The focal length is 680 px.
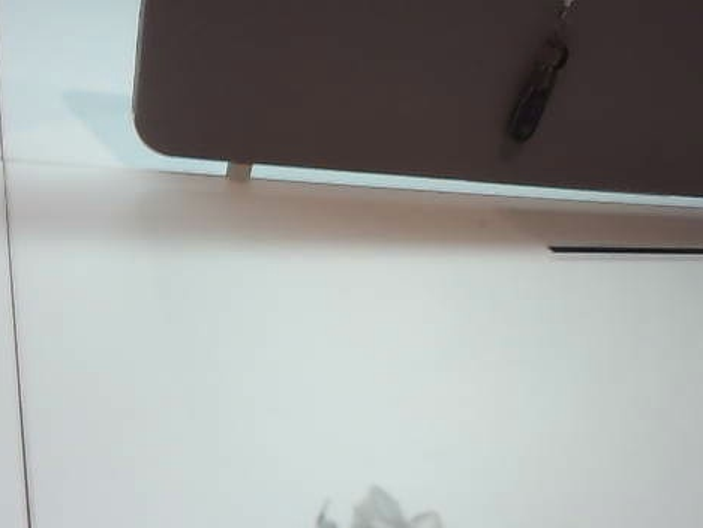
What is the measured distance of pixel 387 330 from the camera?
0.534 meters

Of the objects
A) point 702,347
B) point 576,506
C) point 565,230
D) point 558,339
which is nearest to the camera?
point 576,506

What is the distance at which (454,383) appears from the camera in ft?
1.626

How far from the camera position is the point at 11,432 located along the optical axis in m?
0.370

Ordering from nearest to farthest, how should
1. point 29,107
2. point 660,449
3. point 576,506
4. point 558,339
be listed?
point 576,506, point 660,449, point 558,339, point 29,107

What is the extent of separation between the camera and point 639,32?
0.774m

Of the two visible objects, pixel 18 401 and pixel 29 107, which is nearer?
pixel 18 401

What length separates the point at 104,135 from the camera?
2.322 feet

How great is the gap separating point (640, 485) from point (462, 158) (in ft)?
1.433

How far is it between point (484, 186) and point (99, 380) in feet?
1.877

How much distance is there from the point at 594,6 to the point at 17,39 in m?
0.680

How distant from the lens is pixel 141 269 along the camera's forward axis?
52.6cm

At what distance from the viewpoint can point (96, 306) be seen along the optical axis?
476 mm

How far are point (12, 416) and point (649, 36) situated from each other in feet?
2.464

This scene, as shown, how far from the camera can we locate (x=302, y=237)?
24.76 inches

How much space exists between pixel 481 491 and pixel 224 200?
1.229ft

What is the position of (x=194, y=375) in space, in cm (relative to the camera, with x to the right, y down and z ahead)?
(-9.9, 7.1, 44.0)

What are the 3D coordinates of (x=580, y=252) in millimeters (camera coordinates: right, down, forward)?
(263, -13, 762)

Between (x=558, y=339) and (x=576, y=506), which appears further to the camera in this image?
(x=558, y=339)

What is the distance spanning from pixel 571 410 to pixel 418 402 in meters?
0.126

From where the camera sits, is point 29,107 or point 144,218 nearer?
point 144,218

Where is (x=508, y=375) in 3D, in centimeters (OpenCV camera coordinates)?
(12.3, 8.7, 51.9)

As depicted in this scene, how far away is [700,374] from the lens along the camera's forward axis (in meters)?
0.592
